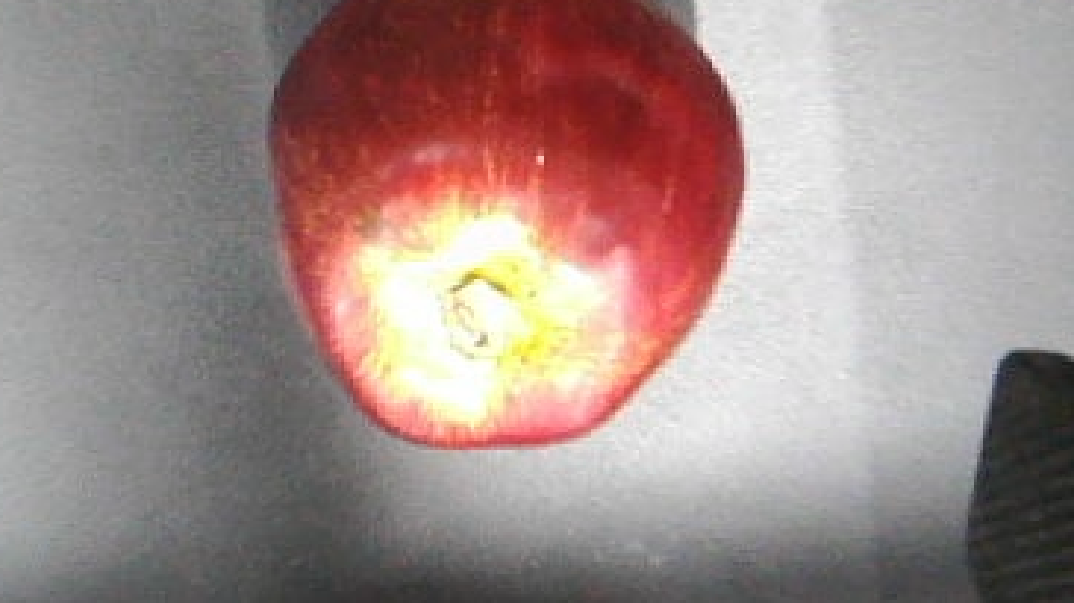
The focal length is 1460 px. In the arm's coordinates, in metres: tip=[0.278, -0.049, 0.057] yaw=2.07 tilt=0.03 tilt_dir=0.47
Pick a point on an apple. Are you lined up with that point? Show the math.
Apple: at (510, 145)
Going straight down, the gripper lands at: (470, 90)
Error right in the image ≈ 0.005 m
Error up in the image ≈ -0.005 m
Image right, in the arm's axes = (cos(yaw), sin(yaw)) = (cos(2.07), sin(2.07)) = (-0.479, 0.878)
Image up, in the arm's axes = (-sin(yaw), cos(yaw)) = (-0.878, -0.479)
Move = error right · image right + error up · image up = 0.005 · (-0.479, 0.878) + (-0.005) · (-0.878, -0.479) = (0.002, 0.007) m
Target = tip + move = (0.278, -0.049) + (0.002, 0.007) = (0.280, -0.042) m
Distance to move = √(0.002² + 0.007²) = 0.007 m
Lined up (within 0.02 m)? 0.007 < 0.02, so yes
